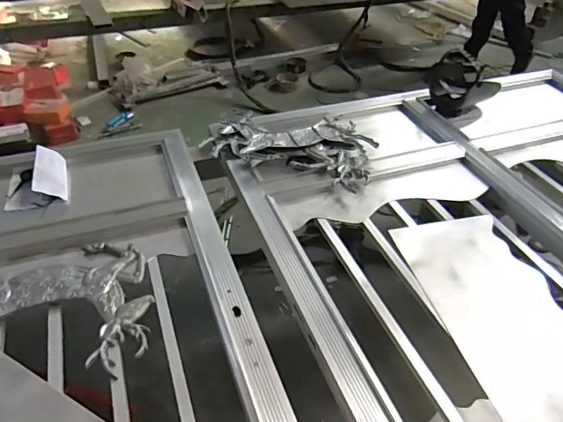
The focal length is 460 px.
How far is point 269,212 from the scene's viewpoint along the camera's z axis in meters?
1.377

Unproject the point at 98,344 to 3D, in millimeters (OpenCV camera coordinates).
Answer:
(-419, 305, 1043)

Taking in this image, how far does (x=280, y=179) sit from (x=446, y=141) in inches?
26.64

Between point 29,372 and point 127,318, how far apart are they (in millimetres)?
224

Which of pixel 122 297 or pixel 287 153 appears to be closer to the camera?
pixel 122 297

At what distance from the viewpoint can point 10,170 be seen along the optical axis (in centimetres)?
153.5

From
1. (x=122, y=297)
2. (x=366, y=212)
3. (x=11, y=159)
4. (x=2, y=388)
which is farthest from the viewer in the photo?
(x=11, y=159)

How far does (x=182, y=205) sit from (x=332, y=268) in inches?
36.14

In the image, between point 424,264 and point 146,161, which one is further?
point 146,161

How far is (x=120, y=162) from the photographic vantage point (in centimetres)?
166.1

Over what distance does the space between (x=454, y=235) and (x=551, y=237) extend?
1.198ft

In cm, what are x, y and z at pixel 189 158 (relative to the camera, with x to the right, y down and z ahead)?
(-31.4, -17.7, 156.1)

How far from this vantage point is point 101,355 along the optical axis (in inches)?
40.05

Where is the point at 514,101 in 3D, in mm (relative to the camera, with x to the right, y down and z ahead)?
(1026, -483, 1998)

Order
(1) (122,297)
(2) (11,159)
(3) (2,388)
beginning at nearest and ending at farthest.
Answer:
1. (3) (2,388)
2. (1) (122,297)
3. (2) (11,159)

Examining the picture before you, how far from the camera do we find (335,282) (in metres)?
1.974

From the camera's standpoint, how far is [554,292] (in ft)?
3.829

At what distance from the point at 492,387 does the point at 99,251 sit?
1.045 metres

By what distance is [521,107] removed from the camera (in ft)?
6.407

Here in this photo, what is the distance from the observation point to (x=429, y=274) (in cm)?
127.9

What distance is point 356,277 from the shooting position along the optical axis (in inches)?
48.76

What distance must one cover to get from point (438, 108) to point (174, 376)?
1.484 meters
